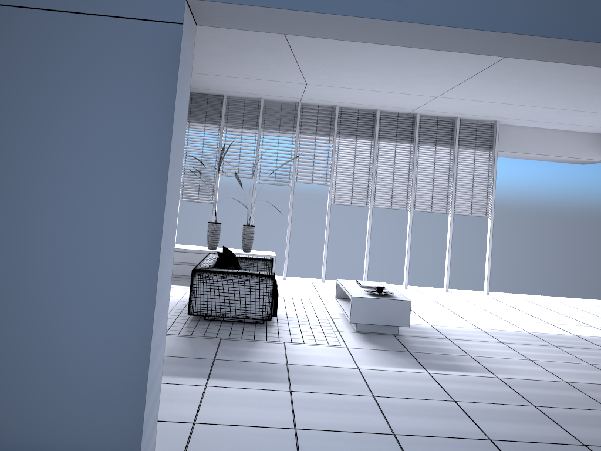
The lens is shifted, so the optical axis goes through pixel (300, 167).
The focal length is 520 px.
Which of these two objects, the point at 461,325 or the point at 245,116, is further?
the point at 245,116

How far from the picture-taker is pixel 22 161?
2.58m

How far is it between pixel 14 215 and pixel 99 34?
3.26 feet

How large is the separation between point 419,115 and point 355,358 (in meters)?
5.62

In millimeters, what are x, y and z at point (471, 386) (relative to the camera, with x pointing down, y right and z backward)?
(1746, 1366, -4131)

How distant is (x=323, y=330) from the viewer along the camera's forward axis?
5501 mm

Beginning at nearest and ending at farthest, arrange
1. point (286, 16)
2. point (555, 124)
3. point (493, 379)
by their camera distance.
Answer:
point (286, 16)
point (493, 379)
point (555, 124)

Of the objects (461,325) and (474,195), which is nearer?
(461,325)

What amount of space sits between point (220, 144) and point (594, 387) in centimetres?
629

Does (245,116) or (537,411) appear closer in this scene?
(537,411)

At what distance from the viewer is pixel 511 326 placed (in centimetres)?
652

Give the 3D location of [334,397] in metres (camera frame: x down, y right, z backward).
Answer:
(1.62, 0.24, -3.66)

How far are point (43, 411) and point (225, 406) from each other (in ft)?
3.87

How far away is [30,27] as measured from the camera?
2615 millimetres

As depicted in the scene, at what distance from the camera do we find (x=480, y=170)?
363 inches

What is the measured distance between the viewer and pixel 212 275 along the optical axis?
5438 millimetres

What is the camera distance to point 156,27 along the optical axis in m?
2.66

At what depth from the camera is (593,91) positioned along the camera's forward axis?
6620 millimetres

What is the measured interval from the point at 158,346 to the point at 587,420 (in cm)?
310

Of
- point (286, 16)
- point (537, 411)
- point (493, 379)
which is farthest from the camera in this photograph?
point (493, 379)

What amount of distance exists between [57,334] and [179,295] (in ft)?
14.0

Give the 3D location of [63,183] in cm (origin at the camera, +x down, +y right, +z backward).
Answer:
(8, -118, -258)

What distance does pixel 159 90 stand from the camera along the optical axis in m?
2.64
